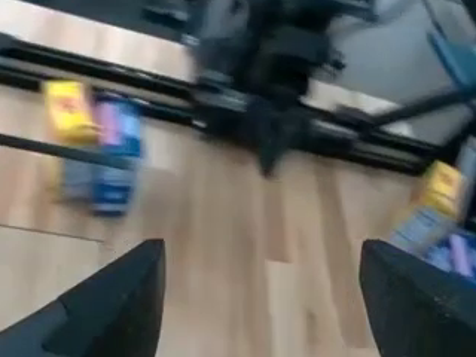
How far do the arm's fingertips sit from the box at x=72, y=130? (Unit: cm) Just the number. 40.9
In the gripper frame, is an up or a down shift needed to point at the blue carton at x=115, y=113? down
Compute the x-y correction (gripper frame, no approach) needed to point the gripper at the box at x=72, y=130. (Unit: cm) 16.5 left, 6.2 down
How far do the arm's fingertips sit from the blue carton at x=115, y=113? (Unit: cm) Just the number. 43.4
